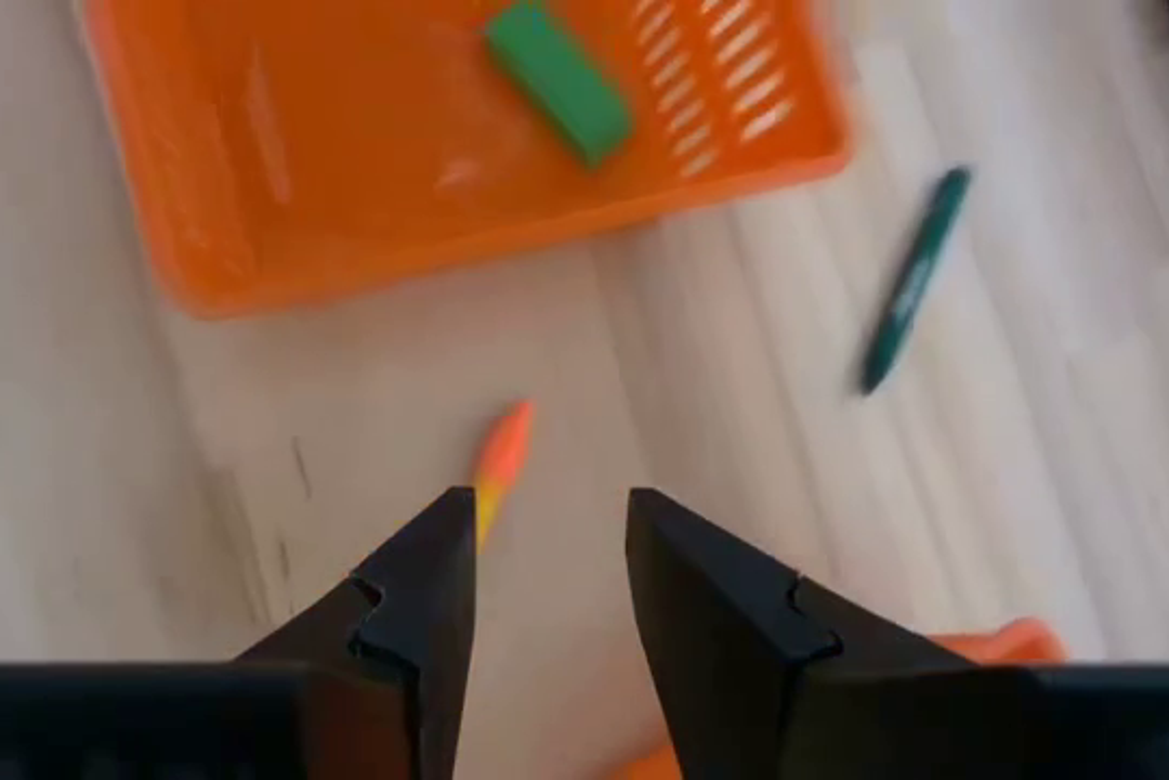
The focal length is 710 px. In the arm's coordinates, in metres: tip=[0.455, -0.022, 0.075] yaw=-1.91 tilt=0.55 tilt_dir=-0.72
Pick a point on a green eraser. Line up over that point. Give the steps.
Green eraser: at (544, 57)
Going straight down, the gripper lands at: (466, 508)
Error right in the image ≈ 0.018 m
Error up in the image ≈ 0.125 m
Image right, in the arm's axes = (cos(yaw), sin(yaw)) = (cos(-1.91), sin(-1.91)) = (-0.333, -0.943)
Image up, in the arm's axes = (-sin(yaw), cos(yaw)) = (0.943, -0.333)
Move = error right × image right + error up × image up = 0.018 × (-0.333, -0.943) + 0.125 × (0.943, -0.333) = (0.112, -0.059) m
Goal = tip + move = (0.455, -0.022) + (0.112, -0.059) = (0.567, -0.081) m
Length of the move = √(0.112² + (-0.059)²) = 0.127 m
Lined up already (within 0.02 m)? 0.127 ≥ 0.02, so no
